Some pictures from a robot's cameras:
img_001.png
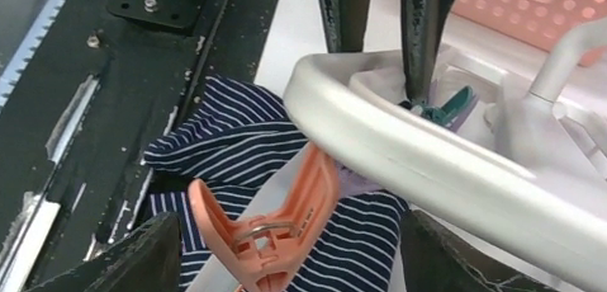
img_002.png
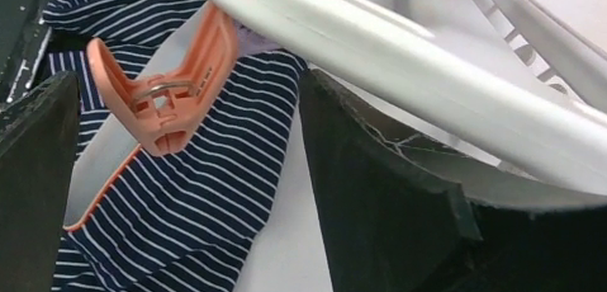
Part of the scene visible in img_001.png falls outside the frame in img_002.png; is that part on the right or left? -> Left
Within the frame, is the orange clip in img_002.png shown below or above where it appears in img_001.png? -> Above
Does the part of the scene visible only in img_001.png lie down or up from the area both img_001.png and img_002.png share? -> Up
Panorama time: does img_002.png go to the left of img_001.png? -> No
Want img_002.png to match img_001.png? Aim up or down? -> Up
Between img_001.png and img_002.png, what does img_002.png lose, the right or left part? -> Left
